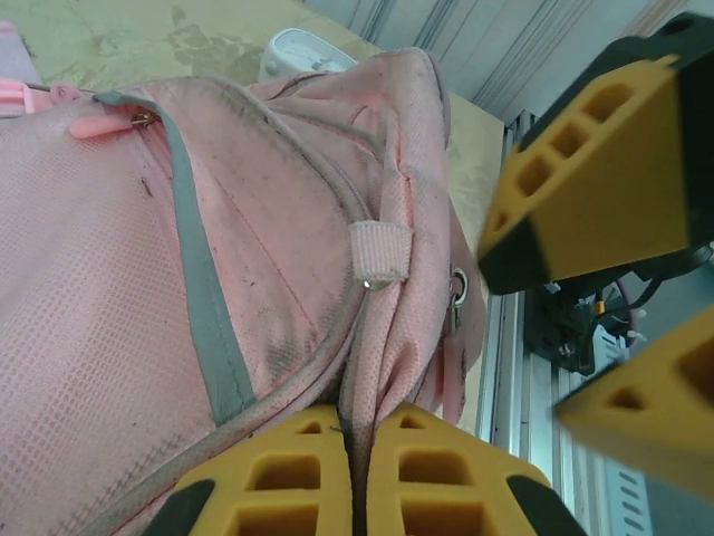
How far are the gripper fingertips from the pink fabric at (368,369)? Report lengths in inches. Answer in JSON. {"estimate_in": 0.7}
